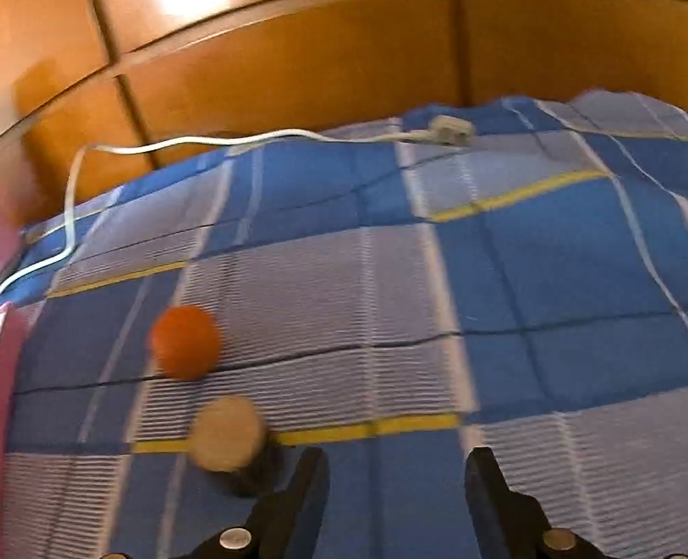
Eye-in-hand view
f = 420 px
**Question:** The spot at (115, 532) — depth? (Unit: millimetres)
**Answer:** about 151 mm

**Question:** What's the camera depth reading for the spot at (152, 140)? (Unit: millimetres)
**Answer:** about 486 mm

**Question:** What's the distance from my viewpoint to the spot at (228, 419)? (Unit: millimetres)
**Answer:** about 159 mm

